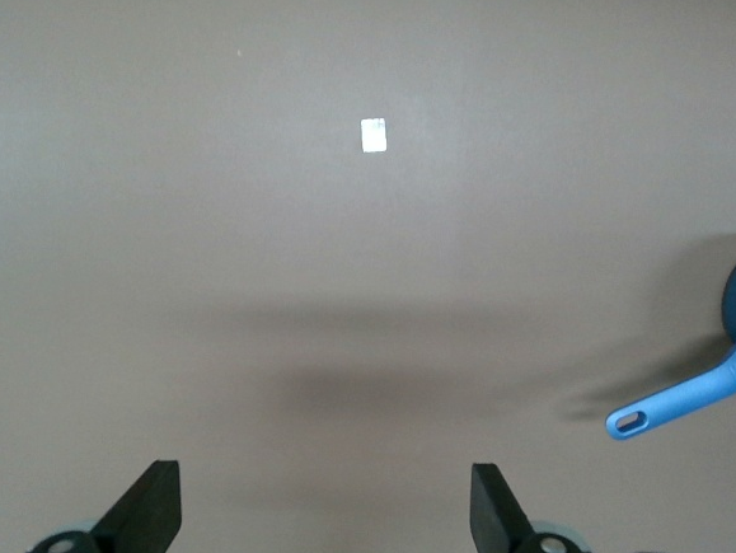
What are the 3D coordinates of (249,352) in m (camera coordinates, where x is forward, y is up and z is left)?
(0.548, -0.086, 0.133)

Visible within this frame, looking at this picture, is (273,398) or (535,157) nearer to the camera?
(535,157)

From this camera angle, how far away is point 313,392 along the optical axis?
21.81 inches

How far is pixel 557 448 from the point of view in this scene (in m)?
0.559

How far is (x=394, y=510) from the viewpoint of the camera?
0.574 m

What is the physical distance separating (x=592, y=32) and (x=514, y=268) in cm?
24.6

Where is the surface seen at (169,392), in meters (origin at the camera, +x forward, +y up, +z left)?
(0.557, -0.133, 0.228)

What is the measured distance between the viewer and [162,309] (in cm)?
54.3

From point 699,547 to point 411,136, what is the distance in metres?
0.578

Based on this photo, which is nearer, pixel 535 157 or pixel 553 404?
pixel 535 157

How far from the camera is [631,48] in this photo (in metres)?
0.496

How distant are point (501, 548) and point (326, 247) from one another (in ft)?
1.413

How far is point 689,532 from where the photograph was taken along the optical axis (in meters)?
0.571

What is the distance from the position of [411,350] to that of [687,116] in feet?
1.214

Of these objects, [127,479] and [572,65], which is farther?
[127,479]

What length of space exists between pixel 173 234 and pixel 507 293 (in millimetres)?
367

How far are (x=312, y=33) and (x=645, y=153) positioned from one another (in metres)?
0.361

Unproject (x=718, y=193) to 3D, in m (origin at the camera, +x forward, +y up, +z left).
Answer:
(0.515, 0.085, -0.363)

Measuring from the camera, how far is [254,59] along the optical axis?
0.503 m

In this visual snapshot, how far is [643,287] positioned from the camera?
1.739ft

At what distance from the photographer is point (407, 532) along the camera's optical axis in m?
0.578
